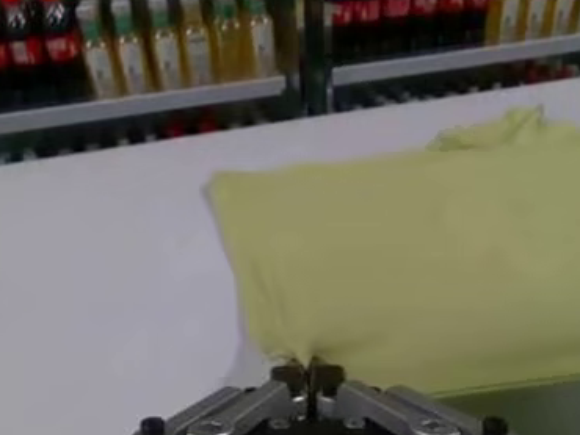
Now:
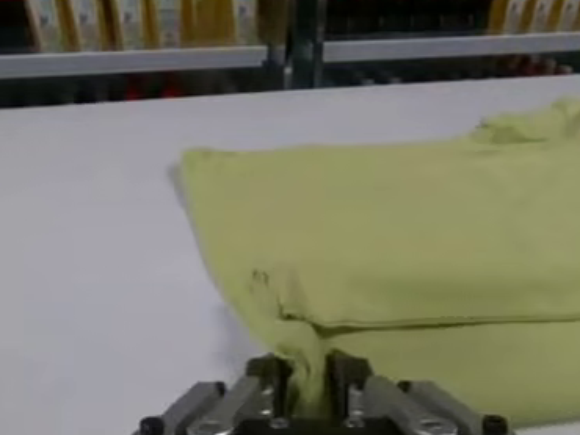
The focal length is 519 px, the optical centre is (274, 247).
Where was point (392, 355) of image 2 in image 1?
[333, 290]
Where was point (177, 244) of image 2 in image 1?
[206, 236]
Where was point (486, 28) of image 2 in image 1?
[484, 41]
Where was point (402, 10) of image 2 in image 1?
[402, 33]
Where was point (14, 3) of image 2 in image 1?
[76, 64]
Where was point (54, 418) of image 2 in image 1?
[136, 331]
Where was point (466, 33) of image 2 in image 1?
[465, 47]
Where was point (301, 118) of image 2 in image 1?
[299, 141]
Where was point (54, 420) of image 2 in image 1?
[136, 331]
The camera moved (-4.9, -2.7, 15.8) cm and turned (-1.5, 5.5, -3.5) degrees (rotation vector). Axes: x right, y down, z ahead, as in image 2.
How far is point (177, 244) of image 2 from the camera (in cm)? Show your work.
In image 1: (206, 236)
Lens distortion: small
Corrected for the turn = (206, 236) rotated by (1.5, -5.5, 3.5) degrees = (156, 216)
Shift in y = 216 - 244 = -28 px
Pixels from centre = 216 - 247 = -31 px
Depth = (focal length · move down - pixels from centre · move ahead) / shift = (519 · (-2.7) - (-31) · 15.8) / (-28) = (-1401.3 - (-489.8)) / (-28) = -911.5 / (-28) = 32.6 cm
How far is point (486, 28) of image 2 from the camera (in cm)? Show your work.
In image 1: (484, 41)
Lens distortion: small
Corrected for the turn = (484, 41) rotated by (1.5, -5.5, 3.5) degrees = (442, 44)
Shift in x = 442 - 486 = -44 px
Pixels from centre = 442 - 274 = 168 px
Depth = (focal length · move right - pixels from centre · move ahead) / shift = (519 · (-4.9) - 168 · 15.8) / (-44) = (-2543.1 - 2654.4) / (-44) = -5197.5 / (-44) = 118.1 cm
